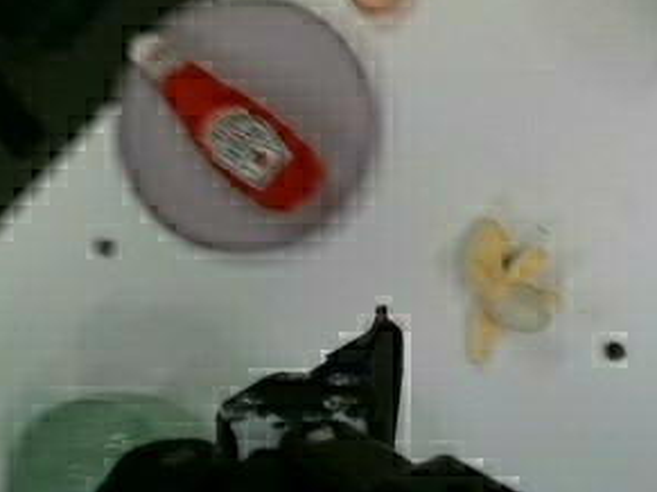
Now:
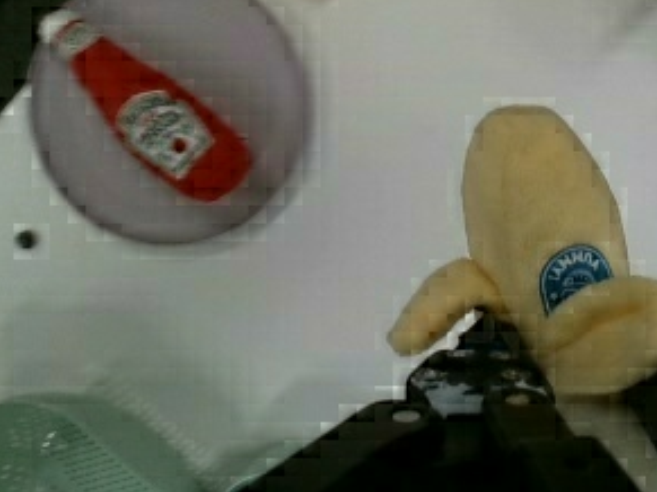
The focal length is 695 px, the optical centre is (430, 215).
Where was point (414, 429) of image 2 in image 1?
on the gripper
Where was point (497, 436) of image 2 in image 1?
on the gripper
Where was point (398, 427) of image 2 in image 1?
on the gripper
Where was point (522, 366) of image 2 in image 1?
on the gripper
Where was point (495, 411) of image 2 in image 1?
on the gripper
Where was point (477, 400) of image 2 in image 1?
on the gripper
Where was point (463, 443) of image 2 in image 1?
on the gripper
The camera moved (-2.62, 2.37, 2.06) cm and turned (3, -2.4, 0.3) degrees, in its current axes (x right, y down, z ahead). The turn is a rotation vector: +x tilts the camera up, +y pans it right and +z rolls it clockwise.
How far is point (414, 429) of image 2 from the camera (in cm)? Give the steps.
Same point in image 1: it moves with the camera, so can't triangulate
Depth ~ 10.4 cm
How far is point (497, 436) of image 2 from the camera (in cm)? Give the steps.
Same point in image 1: it moves with the camera, so can't triangulate
Depth ~ 10.3 cm
